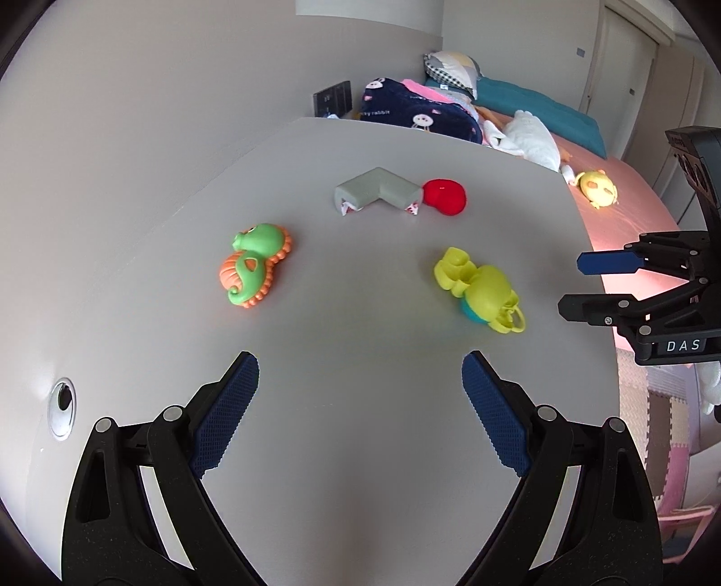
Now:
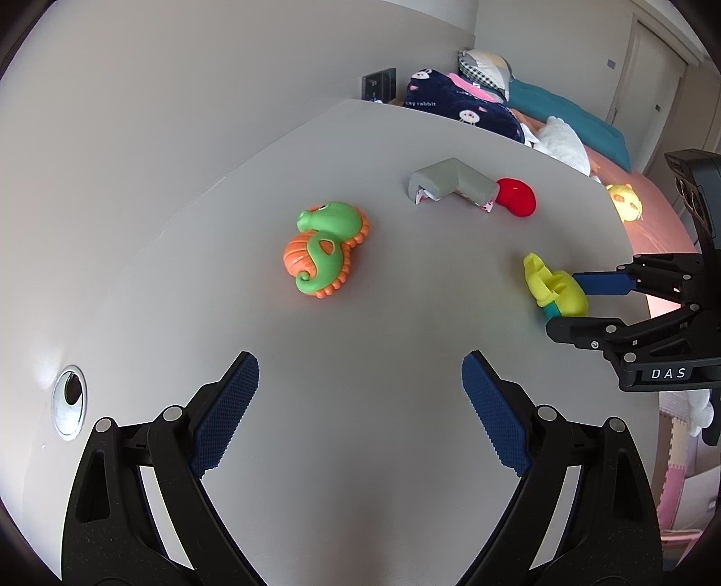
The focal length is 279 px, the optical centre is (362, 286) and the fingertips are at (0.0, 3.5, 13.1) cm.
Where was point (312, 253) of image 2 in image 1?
[239, 271]
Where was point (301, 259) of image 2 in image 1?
[231, 276]
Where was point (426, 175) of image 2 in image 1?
[346, 188]
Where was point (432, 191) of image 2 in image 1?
[353, 202]
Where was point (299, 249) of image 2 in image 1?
[230, 267]
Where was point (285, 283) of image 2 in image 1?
[223, 297]
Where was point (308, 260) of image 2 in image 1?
[236, 277]
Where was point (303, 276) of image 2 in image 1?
[233, 290]
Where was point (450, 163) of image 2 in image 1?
[374, 173]
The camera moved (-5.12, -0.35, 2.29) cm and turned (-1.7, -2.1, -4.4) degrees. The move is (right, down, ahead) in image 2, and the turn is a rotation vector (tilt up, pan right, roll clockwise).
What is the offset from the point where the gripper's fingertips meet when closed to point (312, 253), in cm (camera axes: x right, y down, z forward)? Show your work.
Same point in image 1: (239, 271)
Lens distortion: too large to triangulate
Depth by eye ≈ 16.9 cm
Right of the camera = (x - centre x) × depth / focal length = (312 - 362) × 16.9 / 279 = -3.0 cm
Down from the camera = (y - centre y) × depth / focal length = (253 - 286) × 16.9 / 279 = -2.0 cm
Offset = (right, down, depth) - fingertips = (-3.0, -2.0, 16.9) - (0.0, 3.5, 13.1) = (-3.0, -5.5, 3.8) cm
Is that point where the fingertips would close? no
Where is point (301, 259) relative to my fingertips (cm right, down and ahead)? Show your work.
Same point in image 1: (231, 276)
Lens distortion: too large to triangulate
Depth by eye ≈ 17.0 cm
Right of the camera = (x - centre x) × depth / focal length = (301 - 362) × 17.0 / 279 = -3.7 cm
Down from the camera = (y - centre y) × depth / focal length = (259 - 286) × 17.0 / 279 = -1.6 cm
Offset = (right, down, depth) - fingertips = (-3.7, -1.6, 17.0) - (0.0, 3.5, 13.1) = (-3.7, -5.1, 3.9) cm
Is that point where the fingertips would close? no
